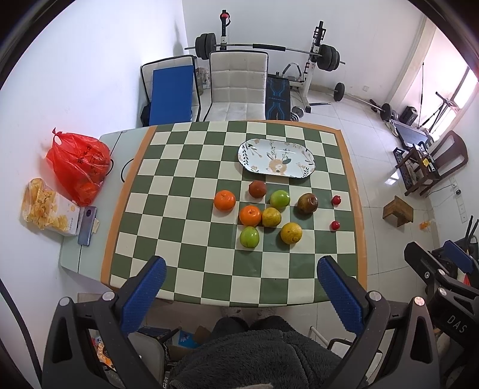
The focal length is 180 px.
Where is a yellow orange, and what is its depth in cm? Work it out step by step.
Location: (291, 232)
Endpoints: (283, 241), (299, 225)
Size in the image = sqrt((299 - 283)**2 + (241 - 225)**2) = 23 px
True size ~ 6.4 cm
Distance = focal length * true size / size in the image = 180 * 6.4 / 23 = 50.1 cm
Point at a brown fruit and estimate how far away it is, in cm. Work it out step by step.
Location: (307, 203)
Endpoints: (298, 210), (316, 197)
Size in the image = sqrt((316 - 298)**2 + (210 - 197)**2) = 22 px
True size ~ 6.9 cm
Distance = focal length * true size / size in the image = 180 * 6.9 / 22 = 56.5 cm
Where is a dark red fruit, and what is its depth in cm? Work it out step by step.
Location: (257, 189)
Endpoints: (248, 189), (266, 189)
Size in the image = 266 - 248 = 18 px
True size ~ 5.6 cm
Distance = focal length * true size / size in the image = 180 * 5.6 / 18 = 56.0 cm
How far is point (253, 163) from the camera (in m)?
0.638
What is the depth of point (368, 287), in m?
1.099
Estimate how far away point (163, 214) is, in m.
0.565
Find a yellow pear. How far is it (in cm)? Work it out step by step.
Location: (271, 217)
Endpoints: (261, 217), (281, 217)
Size in the image = 281 - 261 = 20 px
True size ~ 5.8 cm
Distance = focal length * true size / size in the image = 180 * 5.8 / 20 = 52.2 cm
